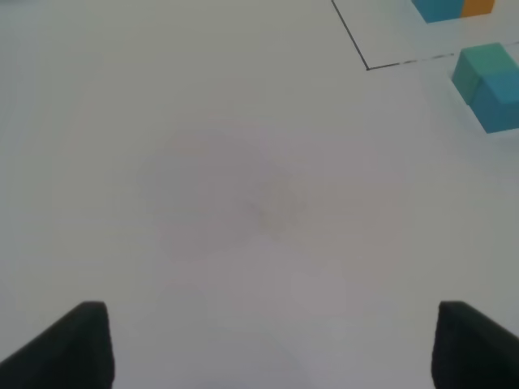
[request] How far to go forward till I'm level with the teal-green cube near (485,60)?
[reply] 39 centimeters.
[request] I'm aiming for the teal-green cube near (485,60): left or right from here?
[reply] Right.
